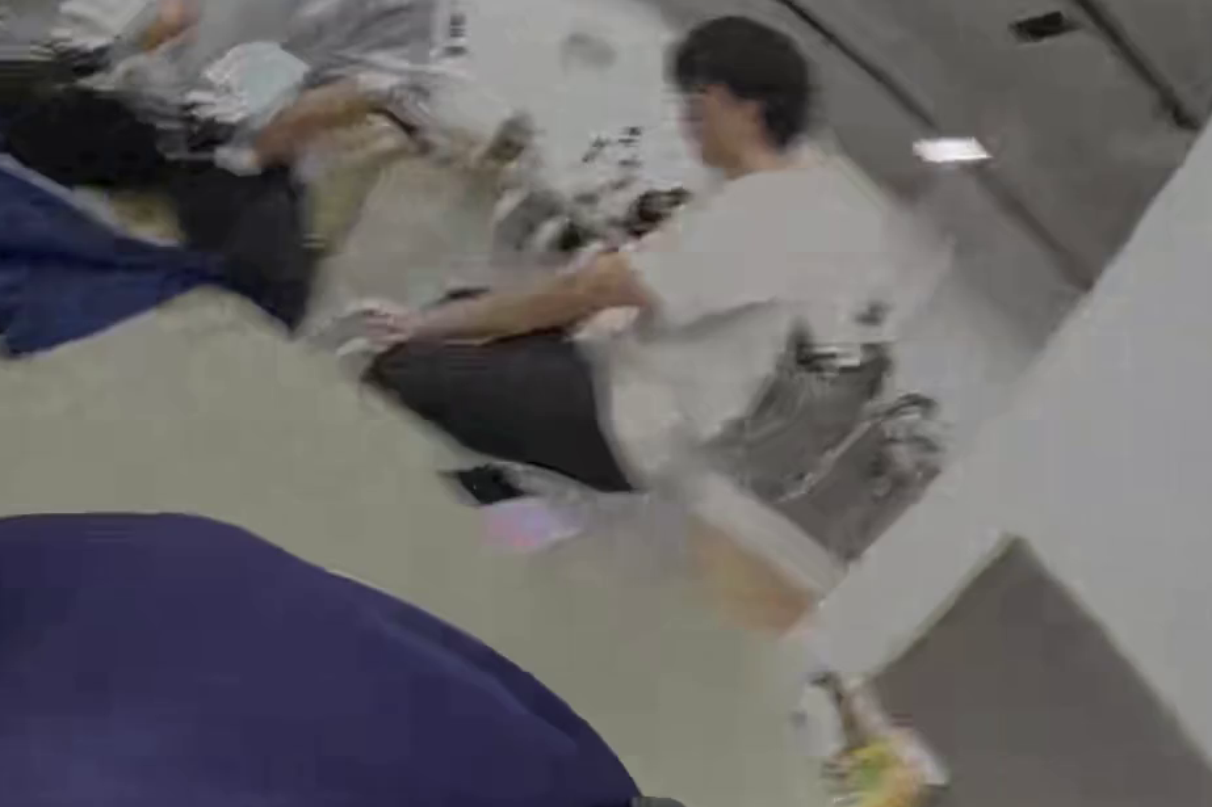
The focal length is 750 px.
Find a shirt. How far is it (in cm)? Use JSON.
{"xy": [791, 248], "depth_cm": 104.0}
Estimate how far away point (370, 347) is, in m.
1.082
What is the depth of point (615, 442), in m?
1.145
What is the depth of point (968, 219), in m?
7.895
